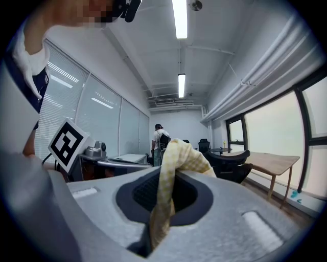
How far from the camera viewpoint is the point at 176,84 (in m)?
3.15

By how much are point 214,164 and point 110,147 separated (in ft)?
6.77

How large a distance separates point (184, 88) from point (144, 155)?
2.57 metres

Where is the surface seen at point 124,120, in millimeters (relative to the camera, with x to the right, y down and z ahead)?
(-1245, -283, 2246)

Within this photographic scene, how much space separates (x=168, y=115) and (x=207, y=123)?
7.250ft

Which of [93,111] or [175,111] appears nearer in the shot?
[93,111]

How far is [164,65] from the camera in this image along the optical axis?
2.23 metres

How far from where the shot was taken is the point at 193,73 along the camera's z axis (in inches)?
94.28

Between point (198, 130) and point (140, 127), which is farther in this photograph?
point (198, 130)

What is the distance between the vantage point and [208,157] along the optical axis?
1.747 feet

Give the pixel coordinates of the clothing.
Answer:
[172, 168]

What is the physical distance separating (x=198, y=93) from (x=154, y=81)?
91.10 inches

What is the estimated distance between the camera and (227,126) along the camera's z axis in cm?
271.9

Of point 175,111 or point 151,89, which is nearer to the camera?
point 151,89

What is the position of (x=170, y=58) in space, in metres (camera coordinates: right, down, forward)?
(0.190, -2.213, 1.950)

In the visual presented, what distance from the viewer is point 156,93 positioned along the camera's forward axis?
387.6 centimetres

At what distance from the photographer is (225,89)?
2094 mm

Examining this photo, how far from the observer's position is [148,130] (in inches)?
162.10
